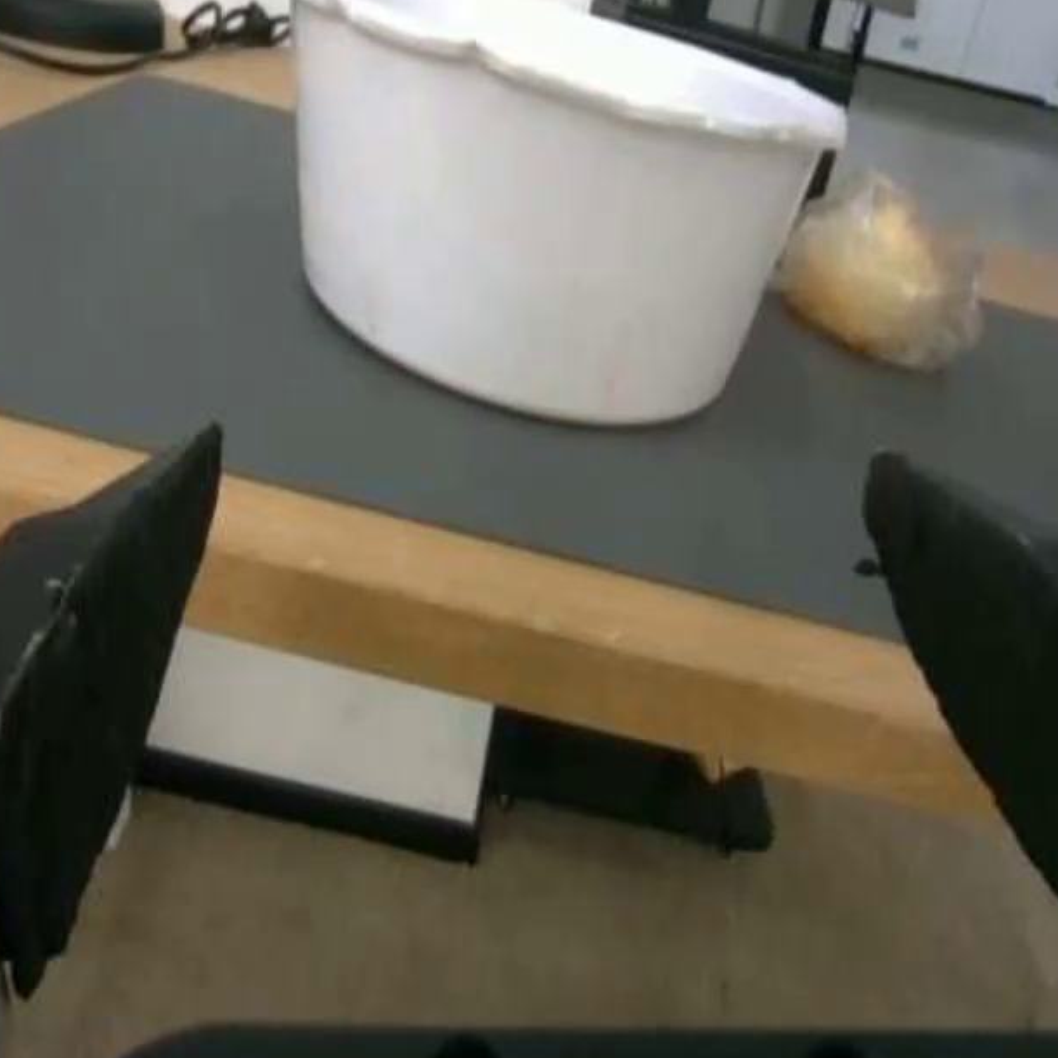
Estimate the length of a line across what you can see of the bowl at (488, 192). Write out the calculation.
Actual span: about 18.2 cm
Edges: (296, 132), (767, 280)
Span in the image = sqrt((767 - 296)^2 + (280 - 132)^2) = 494 px
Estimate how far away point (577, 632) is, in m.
0.231
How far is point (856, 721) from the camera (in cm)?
23.2
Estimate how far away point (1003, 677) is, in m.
0.089
